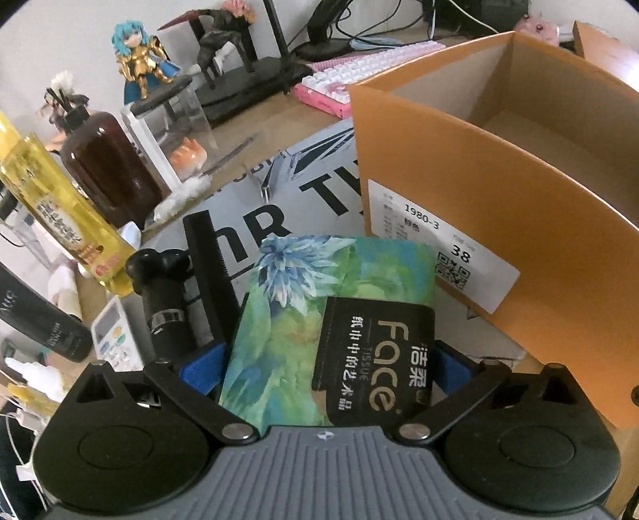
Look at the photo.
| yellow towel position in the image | No yellow towel in view. |
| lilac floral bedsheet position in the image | Can't see any lilac floral bedsheet. |
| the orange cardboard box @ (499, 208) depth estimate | 109 millimeters. |
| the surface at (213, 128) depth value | 362 millimeters. |
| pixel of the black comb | (208, 264) |
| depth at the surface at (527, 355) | 155 millimeters. |
